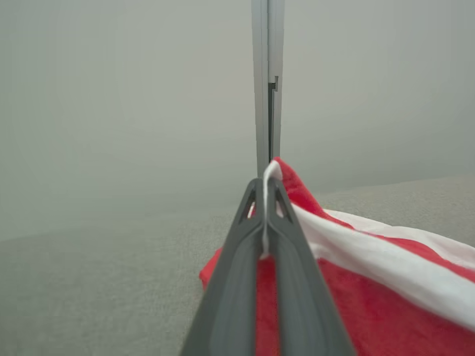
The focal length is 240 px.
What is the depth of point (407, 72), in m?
0.601
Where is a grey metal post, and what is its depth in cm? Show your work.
Position in the image: (267, 72)
Edge pixels: (253, 86), (281, 86)
Apparent span = 281 - 253 = 28 px
Real span ~ 6.4 cm
Distance = focal length * real span / apparent span = 240 * 6.4 / 28 = 54.9 cm
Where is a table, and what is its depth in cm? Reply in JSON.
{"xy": [77, 295], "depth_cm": 22.1}
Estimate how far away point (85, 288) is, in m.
0.229
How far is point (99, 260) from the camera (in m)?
0.264
